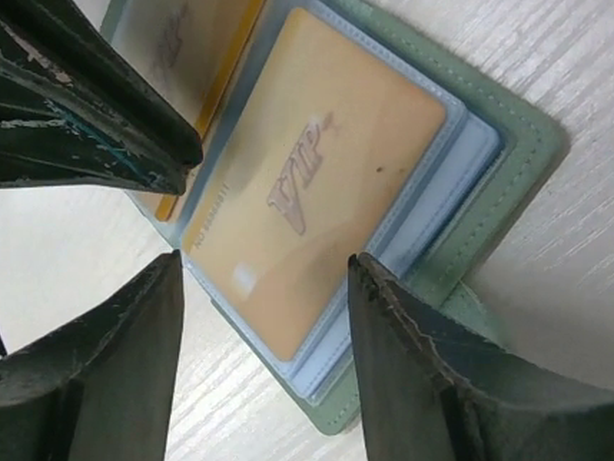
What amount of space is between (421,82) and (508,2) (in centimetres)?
2.6

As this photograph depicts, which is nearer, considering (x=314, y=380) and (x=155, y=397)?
(x=155, y=397)

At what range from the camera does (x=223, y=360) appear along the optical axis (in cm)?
20.8

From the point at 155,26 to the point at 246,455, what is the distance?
0.475 ft

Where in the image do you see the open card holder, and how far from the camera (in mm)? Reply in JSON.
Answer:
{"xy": [515, 153], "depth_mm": 138}

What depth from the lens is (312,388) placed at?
0.17 m

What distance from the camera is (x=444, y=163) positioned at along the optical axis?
14.5cm

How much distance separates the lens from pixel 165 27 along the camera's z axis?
0.648ft

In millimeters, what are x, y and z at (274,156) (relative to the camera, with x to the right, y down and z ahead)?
(-10, -21, 174)

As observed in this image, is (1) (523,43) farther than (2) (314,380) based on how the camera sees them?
No

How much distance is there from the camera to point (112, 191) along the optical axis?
0.24 meters

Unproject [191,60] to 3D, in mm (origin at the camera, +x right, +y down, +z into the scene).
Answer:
(-37, -54, 192)

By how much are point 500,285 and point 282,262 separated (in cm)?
5.9

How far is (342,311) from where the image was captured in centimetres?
16.5

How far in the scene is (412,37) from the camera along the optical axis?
0.498 feet

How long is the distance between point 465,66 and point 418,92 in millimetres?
12

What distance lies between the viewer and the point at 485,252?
0.485ft

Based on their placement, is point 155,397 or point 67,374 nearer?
point 67,374
